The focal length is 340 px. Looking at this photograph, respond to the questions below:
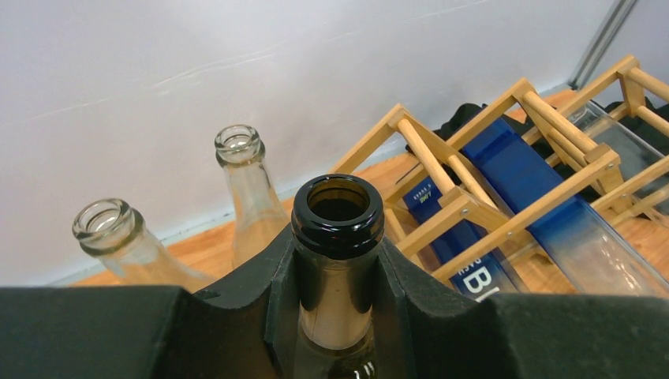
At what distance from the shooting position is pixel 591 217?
0.327 m

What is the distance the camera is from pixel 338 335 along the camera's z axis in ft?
0.426

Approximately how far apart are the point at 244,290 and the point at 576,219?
14.07 inches

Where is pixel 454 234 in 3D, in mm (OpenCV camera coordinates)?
(135, 50, 405)

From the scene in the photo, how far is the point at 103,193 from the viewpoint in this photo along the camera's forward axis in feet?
1.411

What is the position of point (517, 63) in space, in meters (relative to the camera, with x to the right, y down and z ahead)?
(0.354, -0.258, 0.674)

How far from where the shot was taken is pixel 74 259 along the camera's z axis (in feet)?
1.569

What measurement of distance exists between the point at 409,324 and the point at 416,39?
51.6 cm

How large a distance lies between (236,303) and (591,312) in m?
0.057

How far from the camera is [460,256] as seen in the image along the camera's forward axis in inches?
14.14

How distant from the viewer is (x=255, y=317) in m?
0.063

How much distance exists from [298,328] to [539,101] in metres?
0.349

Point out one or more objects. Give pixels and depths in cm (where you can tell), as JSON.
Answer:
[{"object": "wine bottle", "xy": [338, 207], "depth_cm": 11.4}, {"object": "wine rack", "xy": [473, 178]}]

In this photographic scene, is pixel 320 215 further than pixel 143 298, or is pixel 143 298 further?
pixel 320 215

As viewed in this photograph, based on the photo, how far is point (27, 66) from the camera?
30.8 cm

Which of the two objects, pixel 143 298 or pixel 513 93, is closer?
pixel 143 298

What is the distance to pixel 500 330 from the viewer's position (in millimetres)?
38

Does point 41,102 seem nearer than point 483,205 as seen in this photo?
No
